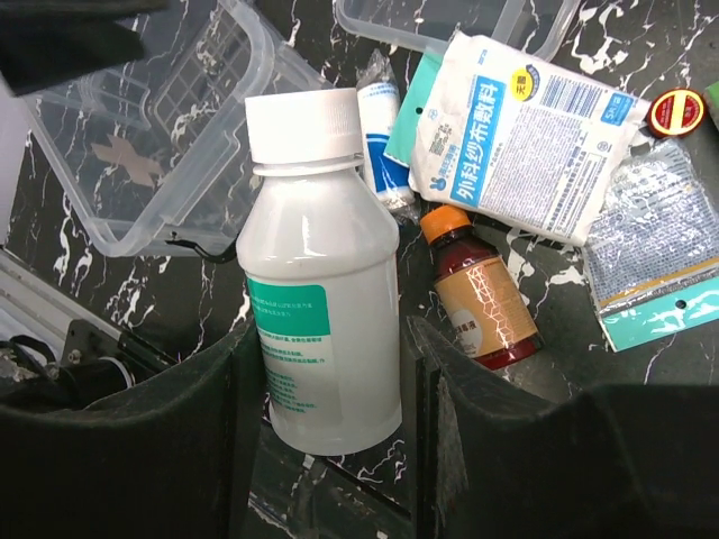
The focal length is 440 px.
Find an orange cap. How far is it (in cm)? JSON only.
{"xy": [440, 221], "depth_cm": 26.3}
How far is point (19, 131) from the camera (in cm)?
52.5
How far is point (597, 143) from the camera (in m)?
0.232
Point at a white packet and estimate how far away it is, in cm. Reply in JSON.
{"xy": [522, 139], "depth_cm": 24.4}
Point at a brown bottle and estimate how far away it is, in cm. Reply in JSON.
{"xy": [492, 322], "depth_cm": 24.1}
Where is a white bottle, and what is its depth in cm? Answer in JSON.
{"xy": [318, 241], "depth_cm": 10.6}
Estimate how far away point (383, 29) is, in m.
0.295
